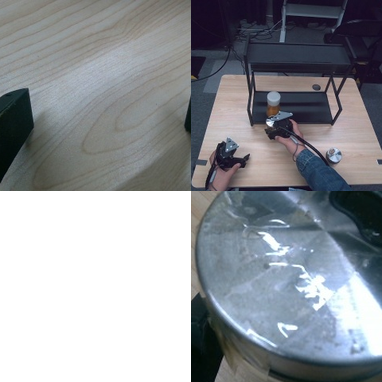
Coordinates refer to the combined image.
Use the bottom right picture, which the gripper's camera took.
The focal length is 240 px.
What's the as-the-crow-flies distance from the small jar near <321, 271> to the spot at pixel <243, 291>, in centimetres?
1.9 centimetres
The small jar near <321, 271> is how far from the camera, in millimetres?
55 millimetres
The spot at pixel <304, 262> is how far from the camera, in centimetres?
5.6 centimetres
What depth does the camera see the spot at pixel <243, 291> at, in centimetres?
5.2 centimetres
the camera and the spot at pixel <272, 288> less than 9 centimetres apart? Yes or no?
Yes
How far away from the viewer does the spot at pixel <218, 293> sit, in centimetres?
5.2 centimetres
